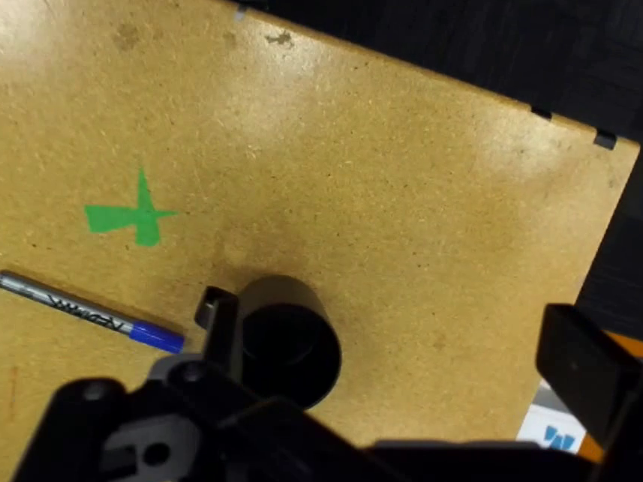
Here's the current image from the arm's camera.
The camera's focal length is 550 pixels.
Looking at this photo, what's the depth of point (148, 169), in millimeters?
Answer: Approximately 443 mm.
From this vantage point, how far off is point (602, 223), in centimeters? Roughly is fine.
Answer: I'd estimate 49 cm.
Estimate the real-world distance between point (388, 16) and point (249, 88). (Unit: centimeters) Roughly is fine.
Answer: I'd say 80 cm.
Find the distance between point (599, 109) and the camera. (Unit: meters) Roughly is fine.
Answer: Maybe 1.22 m.
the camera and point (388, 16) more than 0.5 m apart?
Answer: Yes.
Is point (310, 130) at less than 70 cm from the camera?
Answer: Yes.
